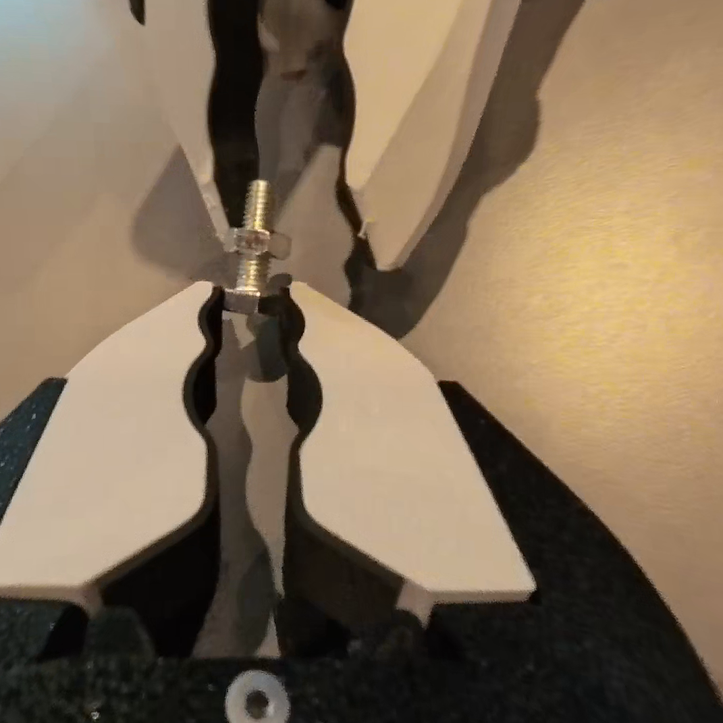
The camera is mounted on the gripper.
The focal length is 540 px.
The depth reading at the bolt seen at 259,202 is 5in.
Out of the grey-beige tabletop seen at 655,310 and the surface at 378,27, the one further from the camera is the grey-beige tabletop seen at 655,310.
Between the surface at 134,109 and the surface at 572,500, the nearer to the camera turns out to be the surface at 572,500.
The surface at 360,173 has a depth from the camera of 4in.
